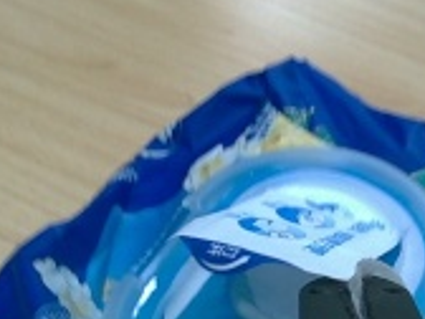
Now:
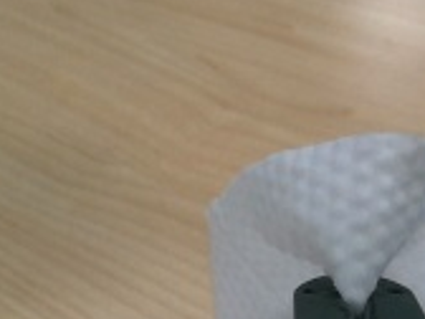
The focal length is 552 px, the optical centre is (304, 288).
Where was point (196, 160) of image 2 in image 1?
out of view
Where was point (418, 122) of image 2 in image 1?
[188, 83]
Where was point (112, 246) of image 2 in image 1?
out of view
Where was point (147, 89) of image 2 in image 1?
out of view
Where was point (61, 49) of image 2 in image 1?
out of view
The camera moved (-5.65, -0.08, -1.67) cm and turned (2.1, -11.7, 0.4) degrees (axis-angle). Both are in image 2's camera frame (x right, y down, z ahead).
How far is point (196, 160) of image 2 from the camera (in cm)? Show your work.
Same point in image 1: out of view, so can't triangulate
Depth ≈ 24.8 cm
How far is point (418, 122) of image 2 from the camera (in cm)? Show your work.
Same point in image 1: (188, 83)
Lens distortion: small
Without the rotation = (188, 83) rotated by (-2.1, 11.7, -0.4) degrees = (302, 110)
Parallax in x = 302 − 418 = -116 px
Pixels from centre = 302 − 304 = -2 px
Depth = (focal length × move right − pixels from centre × move ahead) ÷ parallax = (552 × (-5.65) − (-2) × (-1.67)) ÷ (-116) = (-3118.8 − 3.34) ÷ (-116) = -3122.14 ÷ (-116) = 26.9 cm
